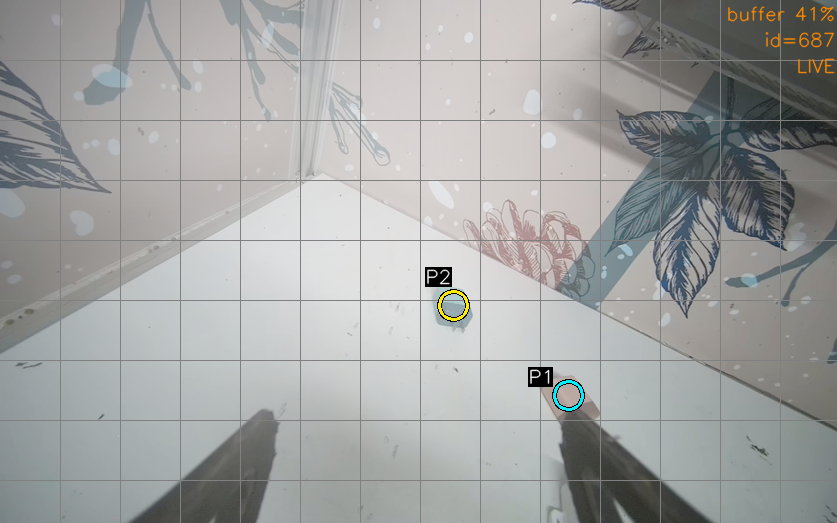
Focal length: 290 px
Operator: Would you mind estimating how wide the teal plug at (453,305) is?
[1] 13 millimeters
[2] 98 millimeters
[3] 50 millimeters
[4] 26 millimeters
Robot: 3
